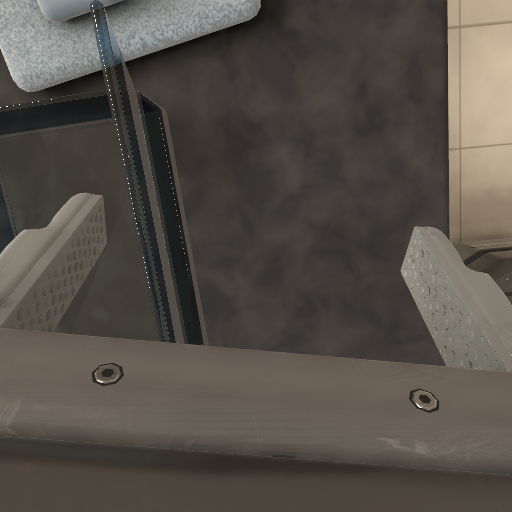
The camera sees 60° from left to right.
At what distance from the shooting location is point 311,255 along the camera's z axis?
0.467 m

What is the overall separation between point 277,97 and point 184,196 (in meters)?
0.134

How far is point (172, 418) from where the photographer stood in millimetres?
64

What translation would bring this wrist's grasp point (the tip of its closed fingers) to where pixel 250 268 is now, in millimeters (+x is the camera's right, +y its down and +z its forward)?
(-7, 21, 305)

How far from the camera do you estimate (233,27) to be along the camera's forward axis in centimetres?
42.3

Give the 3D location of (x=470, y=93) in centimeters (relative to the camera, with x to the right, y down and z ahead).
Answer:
(55.4, -42.0, 115.3)

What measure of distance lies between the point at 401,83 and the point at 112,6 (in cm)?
27.6

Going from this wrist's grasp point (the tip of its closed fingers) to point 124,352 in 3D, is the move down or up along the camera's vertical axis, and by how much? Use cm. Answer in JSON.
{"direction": "down", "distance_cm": 2.4}

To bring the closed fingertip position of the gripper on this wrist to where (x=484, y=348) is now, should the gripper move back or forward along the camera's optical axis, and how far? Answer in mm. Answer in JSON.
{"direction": "back", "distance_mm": 54}

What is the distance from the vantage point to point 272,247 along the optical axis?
0.465 metres

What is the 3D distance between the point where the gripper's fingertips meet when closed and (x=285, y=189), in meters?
0.297

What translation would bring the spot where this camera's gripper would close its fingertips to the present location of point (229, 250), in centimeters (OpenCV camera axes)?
(-2.8, 0.2, 30.1)

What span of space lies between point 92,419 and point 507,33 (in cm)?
138.0

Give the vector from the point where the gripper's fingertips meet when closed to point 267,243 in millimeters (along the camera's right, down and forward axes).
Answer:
(11, -5, 300)

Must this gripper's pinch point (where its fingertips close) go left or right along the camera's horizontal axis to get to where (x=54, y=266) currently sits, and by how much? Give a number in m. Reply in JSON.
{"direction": "left", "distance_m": 0.055}

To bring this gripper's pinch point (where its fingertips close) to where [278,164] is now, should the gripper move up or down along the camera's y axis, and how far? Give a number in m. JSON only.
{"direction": "up", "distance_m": 0.084}

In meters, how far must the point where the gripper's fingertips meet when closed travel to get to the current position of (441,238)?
0.063

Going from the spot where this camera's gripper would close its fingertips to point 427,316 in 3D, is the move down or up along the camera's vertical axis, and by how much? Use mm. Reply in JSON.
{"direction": "down", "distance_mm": 27}

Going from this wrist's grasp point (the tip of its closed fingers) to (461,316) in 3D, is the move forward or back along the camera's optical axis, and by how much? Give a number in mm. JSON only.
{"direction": "back", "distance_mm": 42}

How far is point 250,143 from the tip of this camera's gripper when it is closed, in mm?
299
